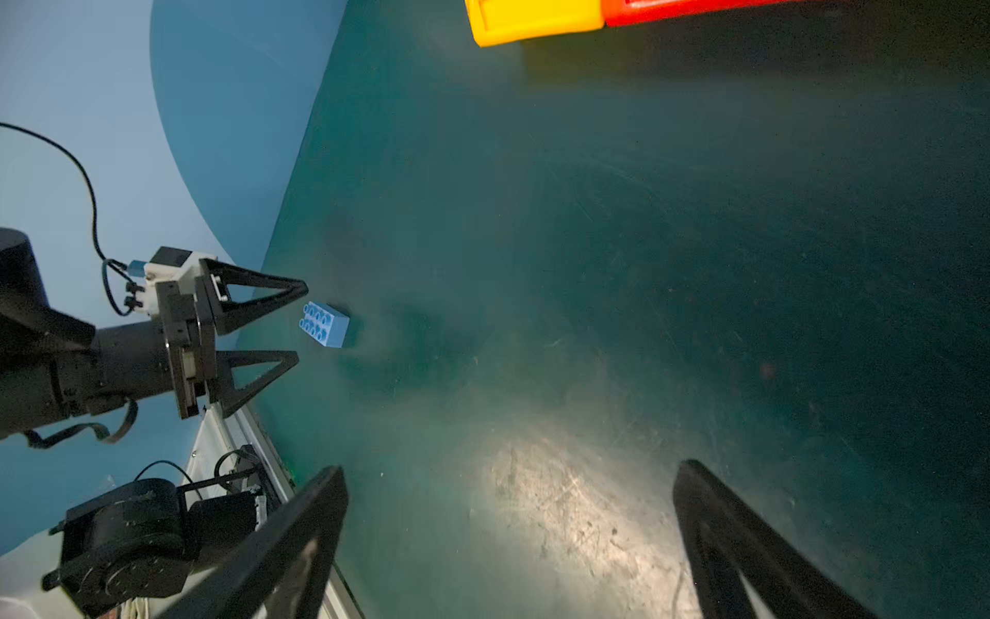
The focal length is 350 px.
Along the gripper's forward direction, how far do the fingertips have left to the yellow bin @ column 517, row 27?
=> 24.3 centimetres
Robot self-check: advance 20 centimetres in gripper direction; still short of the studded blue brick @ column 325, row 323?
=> Yes
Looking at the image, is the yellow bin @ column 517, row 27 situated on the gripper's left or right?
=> Right
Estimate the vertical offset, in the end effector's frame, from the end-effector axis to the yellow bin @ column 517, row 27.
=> Up 13.2 centimetres
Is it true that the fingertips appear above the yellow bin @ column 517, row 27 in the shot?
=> No
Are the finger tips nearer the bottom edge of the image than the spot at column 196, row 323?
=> Yes
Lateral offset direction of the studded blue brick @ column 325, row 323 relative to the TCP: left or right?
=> Left
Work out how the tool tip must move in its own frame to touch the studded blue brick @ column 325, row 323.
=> Left 17.5 centimetres; down 10.7 centimetres; forward 24.9 centimetres
